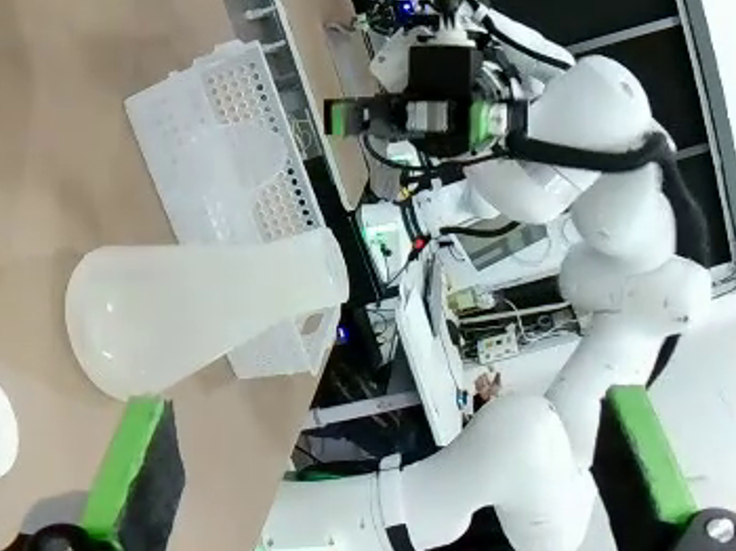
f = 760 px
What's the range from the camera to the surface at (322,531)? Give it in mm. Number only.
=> 899
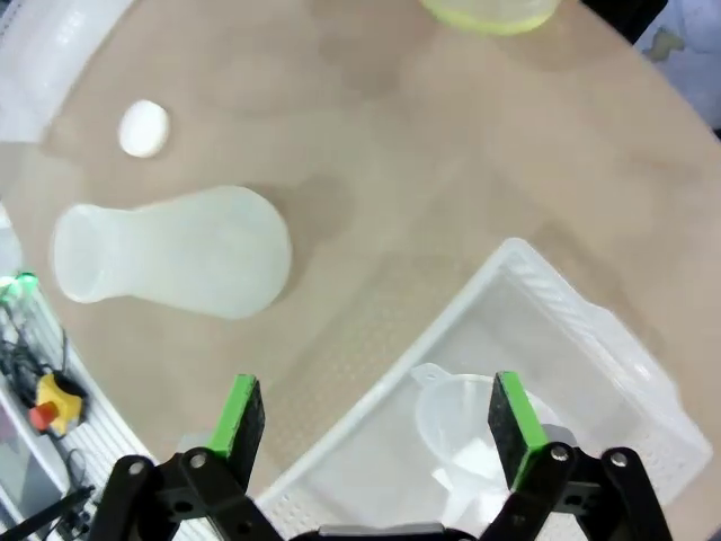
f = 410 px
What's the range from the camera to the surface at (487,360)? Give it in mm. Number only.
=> 289
